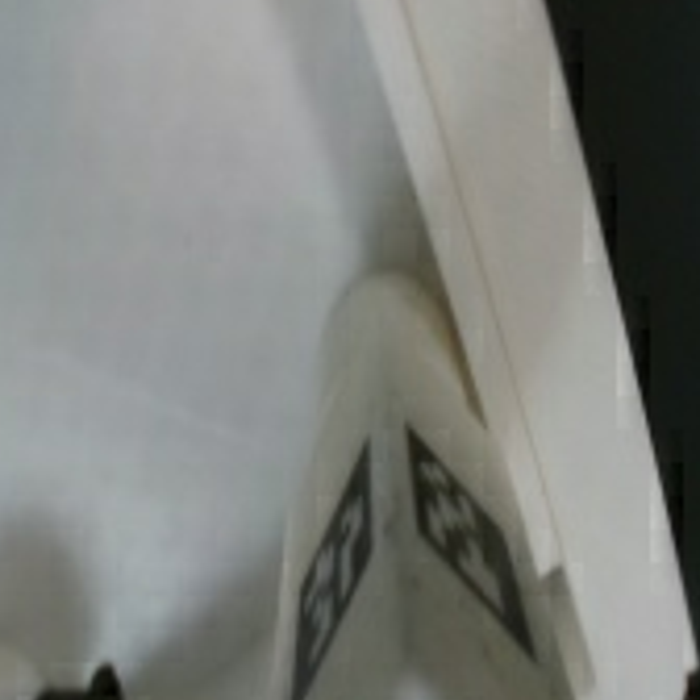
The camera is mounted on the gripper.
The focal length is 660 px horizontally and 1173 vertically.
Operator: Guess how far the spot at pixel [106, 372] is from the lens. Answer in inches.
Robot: Somewhere near 6.1 inches.
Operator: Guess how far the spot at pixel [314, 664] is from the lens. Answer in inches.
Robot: Somewhere near 3.5 inches.
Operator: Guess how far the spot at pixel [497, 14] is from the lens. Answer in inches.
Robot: Somewhere near 4.5 inches.
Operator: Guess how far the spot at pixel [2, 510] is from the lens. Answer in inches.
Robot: Somewhere near 6.3 inches.
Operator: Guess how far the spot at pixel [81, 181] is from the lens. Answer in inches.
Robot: Somewhere near 5.8 inches.
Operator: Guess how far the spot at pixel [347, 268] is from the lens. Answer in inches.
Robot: Somewhere near 5.9 inches.
